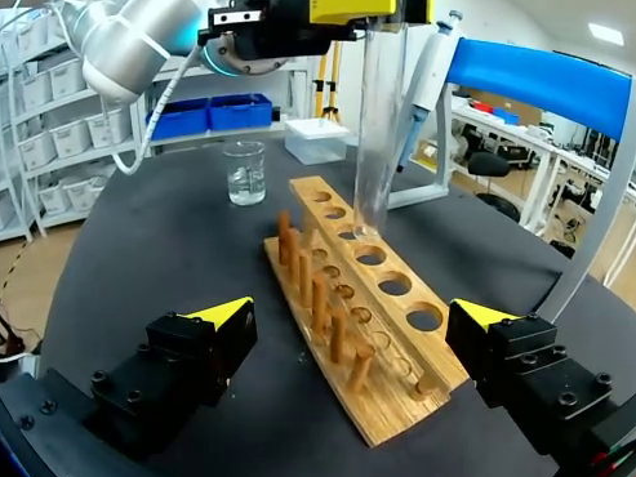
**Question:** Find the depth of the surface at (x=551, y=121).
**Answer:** Approximately 140.7 inches

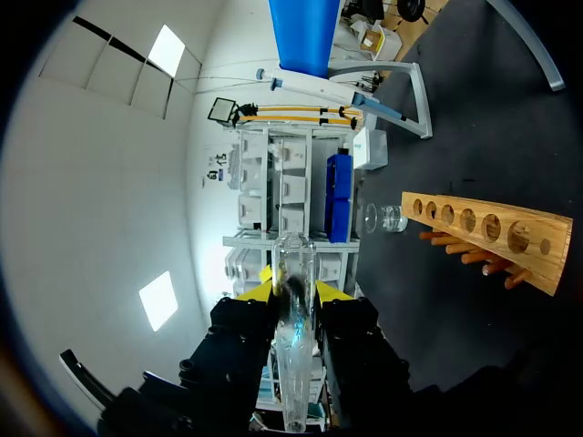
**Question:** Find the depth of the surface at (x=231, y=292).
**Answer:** Approximately 103.1 inches

